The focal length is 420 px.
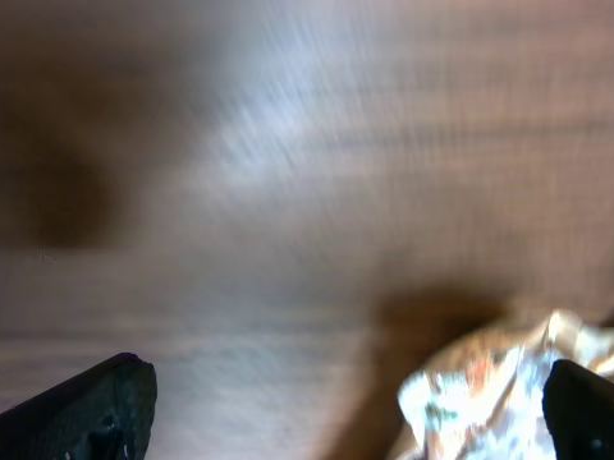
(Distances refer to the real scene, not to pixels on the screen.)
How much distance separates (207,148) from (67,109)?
0.035 meters

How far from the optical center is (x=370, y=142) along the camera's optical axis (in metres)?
0.135

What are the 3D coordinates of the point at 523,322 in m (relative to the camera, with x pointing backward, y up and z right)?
(-0.172, -0.040, 0.094)

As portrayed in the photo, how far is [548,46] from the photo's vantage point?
5.56 inches

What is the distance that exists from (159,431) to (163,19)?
0.128 metres

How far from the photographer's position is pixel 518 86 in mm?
143

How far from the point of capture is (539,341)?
6.54 inches

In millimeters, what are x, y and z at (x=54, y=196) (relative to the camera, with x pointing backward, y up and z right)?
(-116, 9, -67)

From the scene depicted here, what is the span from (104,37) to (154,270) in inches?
2.52

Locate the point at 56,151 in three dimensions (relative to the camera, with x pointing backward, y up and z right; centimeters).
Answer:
(-11.4, 2.0, -6.5)

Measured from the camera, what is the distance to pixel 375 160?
0.137m

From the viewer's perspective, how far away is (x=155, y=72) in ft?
0.374

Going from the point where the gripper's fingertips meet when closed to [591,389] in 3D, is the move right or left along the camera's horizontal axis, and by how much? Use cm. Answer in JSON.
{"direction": "right", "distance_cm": 4.6}

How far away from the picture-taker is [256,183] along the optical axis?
129 millimetres

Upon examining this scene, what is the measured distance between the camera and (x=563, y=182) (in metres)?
0.160

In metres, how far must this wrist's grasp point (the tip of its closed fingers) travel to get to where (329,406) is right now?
0.074

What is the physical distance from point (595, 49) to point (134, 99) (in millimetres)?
161

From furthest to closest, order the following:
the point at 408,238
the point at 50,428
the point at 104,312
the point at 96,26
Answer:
the point at 408,238, the point at 104,312, the point at 96,26, the point at 50,428

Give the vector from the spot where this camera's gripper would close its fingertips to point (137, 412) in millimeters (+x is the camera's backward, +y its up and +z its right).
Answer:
(-4, -8, -47)

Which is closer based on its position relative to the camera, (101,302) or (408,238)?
(101,302)

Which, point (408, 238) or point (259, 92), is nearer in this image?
point (259, 92)

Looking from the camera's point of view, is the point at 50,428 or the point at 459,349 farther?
the point at 459,349

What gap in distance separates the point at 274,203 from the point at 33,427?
0.269 feet

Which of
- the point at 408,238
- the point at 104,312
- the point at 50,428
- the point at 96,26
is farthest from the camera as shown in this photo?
the point at 408,238

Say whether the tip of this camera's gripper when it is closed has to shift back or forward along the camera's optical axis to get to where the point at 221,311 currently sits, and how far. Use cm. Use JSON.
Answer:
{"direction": "forward", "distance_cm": 4.3}

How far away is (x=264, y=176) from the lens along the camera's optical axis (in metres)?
0.129

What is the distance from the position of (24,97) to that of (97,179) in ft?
0.081
